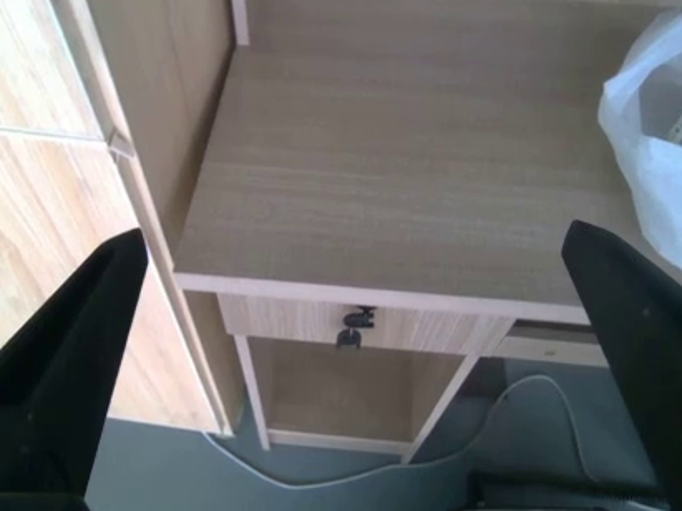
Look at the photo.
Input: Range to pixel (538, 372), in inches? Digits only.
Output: 47.4
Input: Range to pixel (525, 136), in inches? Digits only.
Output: 23.4
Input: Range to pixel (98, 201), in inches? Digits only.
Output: 18.1
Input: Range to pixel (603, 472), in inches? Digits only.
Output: 43.1
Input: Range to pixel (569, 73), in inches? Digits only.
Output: 26.1
